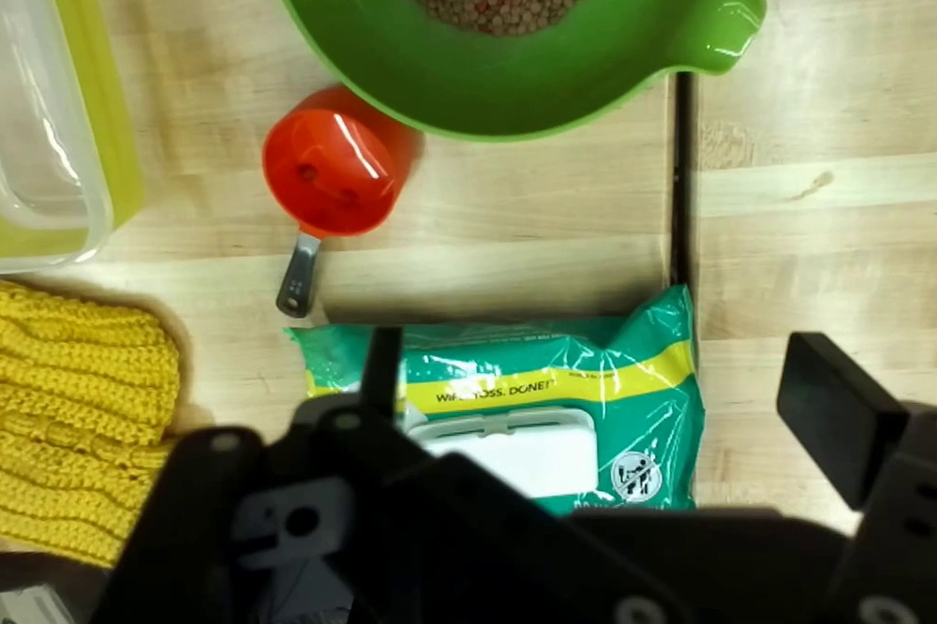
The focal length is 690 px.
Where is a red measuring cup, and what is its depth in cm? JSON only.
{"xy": [334, 170], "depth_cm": 38.2}
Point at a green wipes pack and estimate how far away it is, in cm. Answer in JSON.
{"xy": [507, 371], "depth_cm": 38.0}
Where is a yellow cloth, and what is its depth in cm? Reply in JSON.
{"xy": [66, 398], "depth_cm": 44.6}
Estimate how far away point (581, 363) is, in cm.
38.0
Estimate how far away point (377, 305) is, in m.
0.425
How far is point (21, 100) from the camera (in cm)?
38.7
